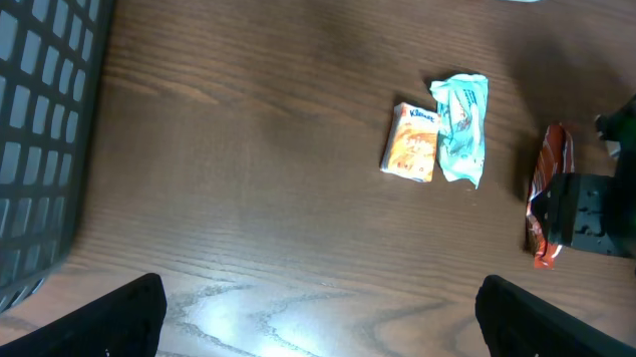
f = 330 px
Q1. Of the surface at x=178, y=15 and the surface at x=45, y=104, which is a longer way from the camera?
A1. surface at x=178, y=15

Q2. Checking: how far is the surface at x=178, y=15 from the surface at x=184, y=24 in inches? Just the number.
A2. 0.4

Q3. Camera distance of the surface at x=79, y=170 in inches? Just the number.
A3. 12.3

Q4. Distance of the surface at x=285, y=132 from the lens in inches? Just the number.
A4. 13.7

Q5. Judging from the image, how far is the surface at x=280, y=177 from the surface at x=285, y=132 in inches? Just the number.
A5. 1.9

